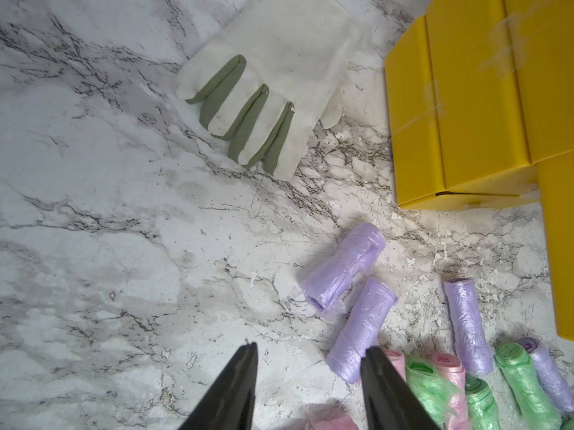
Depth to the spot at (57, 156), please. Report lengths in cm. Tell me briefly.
The distance between the lens and the spot at (57, 156) is 22.2 cm.
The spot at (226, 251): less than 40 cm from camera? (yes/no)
Yes
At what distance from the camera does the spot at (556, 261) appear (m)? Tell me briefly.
In this image, the depth of the spot at (556, 261) is roughly 0.154 m.
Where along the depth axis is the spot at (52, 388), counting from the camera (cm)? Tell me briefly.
The camera sees the spot at (52, 388) at a depth of 19.7 cm.
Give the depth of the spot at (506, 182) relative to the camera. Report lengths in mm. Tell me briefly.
The camera sees the spot at (506, 182) at a depth of 205 mm.
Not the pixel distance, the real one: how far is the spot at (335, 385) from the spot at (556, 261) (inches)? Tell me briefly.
From the spot at (335, 385) to the spot at (556, 261) it is 8.6 in.
